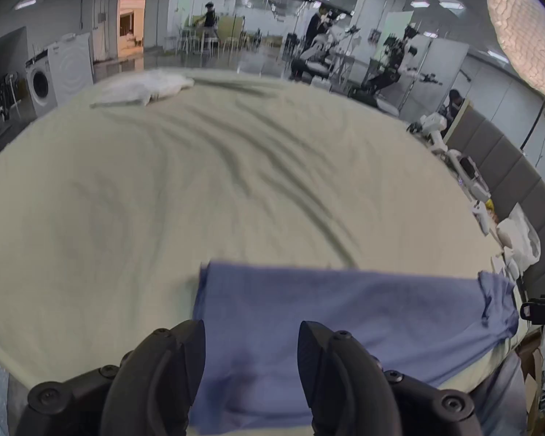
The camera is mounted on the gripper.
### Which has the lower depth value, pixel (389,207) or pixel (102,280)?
That would be pixel (102,280).

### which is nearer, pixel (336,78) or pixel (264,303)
Pixel (264,303) sits closer.

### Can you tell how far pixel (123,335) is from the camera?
I'd estimate 13.0 cm.

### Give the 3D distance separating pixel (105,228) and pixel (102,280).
They're about 6.8 cm apart.

